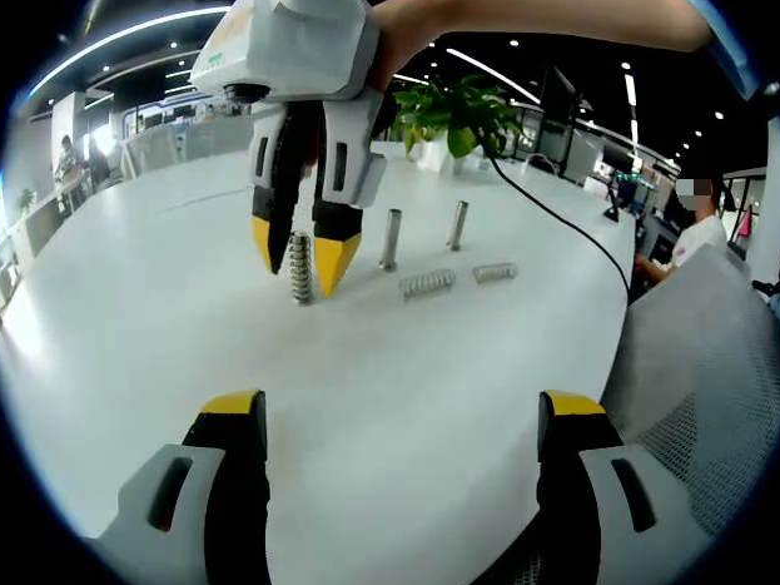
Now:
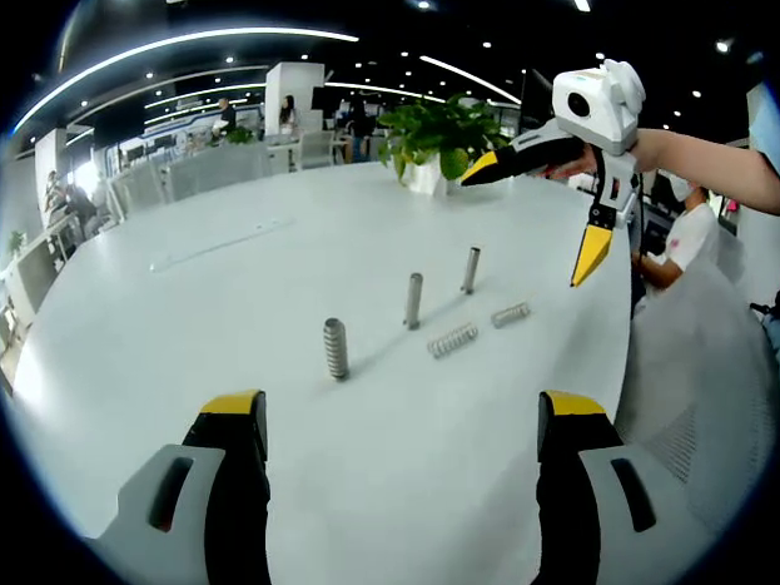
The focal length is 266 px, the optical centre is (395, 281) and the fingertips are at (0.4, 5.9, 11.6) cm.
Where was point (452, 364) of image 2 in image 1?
[425, 307]
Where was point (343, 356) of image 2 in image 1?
[309, 278]
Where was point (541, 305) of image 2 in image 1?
[529, 270]
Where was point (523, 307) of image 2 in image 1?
[510, 268]
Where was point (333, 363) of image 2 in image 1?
[298, 283]
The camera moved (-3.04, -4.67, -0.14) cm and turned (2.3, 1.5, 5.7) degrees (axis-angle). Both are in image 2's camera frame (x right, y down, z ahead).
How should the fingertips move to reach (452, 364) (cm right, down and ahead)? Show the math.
Same point in image 1: (425, 307)
Lens distortion: too large to triangulate
Depth ≈ 22.4 cm
Right of the camera ≈ 5.1 cm
Down from the camera ≈ 7.3 cm
From the fingertips = (right, down, depth) - fingertips = (5.1, 7.3, 22.4) - (0.4, 5.9, 11.6) = (4.7, 1.4, 10.8) cm
Would the fingertips close on that exact spot? no
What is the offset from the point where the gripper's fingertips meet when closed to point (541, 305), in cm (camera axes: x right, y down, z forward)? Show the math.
Same point in image 1: (529, 270)
Lens distortion: too large to triangulate
Depth ≈ 30.2 cm
Right of the camera ≈ 18.6 cm
Down from the camera ≈ 3.0 cm
From the fingertips = (right, down, depth) - fingertips = (18.6, 3.0, 30.2) - (0.4, 5.9, 11.6) = (18.2, -2.9, 18.6) cm
Would the fingertips close on that exact spot? no
